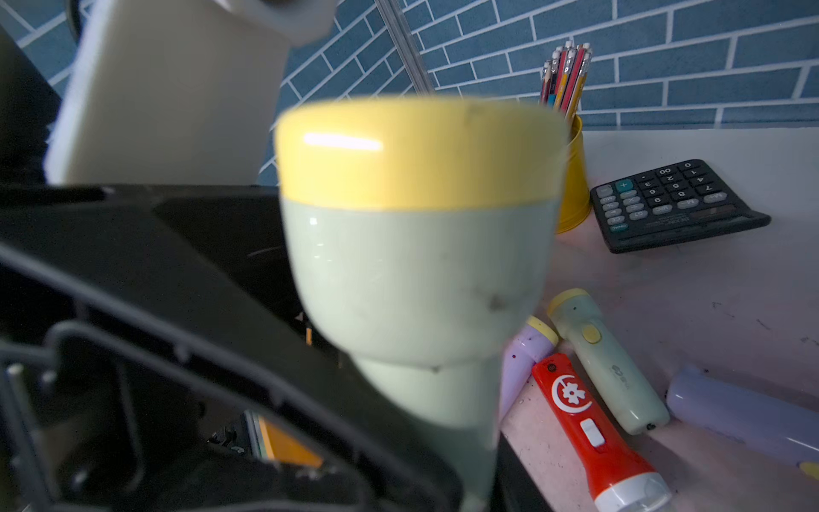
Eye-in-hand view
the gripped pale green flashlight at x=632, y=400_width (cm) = 4
